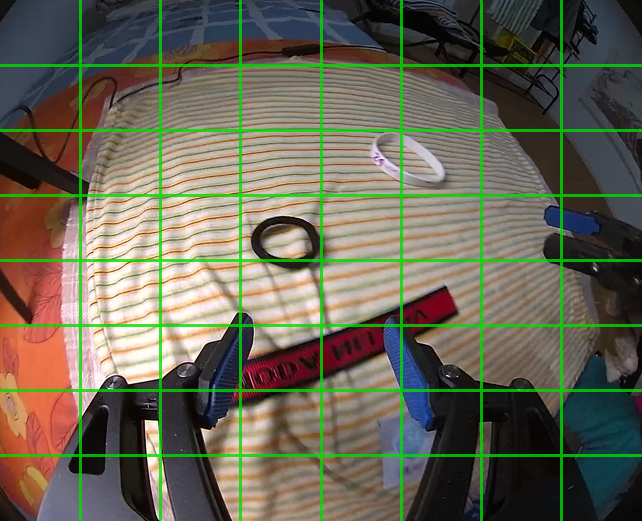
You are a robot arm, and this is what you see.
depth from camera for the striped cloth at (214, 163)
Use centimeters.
18.0 cm
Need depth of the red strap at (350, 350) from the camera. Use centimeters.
15.0 cm
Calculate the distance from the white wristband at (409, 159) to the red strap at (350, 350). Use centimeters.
18.2 cm
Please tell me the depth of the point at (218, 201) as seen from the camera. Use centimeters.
17.0 cm
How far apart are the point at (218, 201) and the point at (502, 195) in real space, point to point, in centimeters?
30.6 cm
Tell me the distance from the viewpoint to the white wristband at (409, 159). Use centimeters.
22.9 cm
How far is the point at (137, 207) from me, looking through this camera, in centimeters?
15.5 cm
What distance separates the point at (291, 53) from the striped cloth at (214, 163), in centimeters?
25.7 cm
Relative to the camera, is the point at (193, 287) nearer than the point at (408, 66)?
Yes
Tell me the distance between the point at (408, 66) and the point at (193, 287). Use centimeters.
52.6 cm
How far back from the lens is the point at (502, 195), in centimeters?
25.5 cm
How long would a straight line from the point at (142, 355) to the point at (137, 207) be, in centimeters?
10.5 cm
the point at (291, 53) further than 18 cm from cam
Yes
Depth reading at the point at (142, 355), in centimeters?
12.2 cm
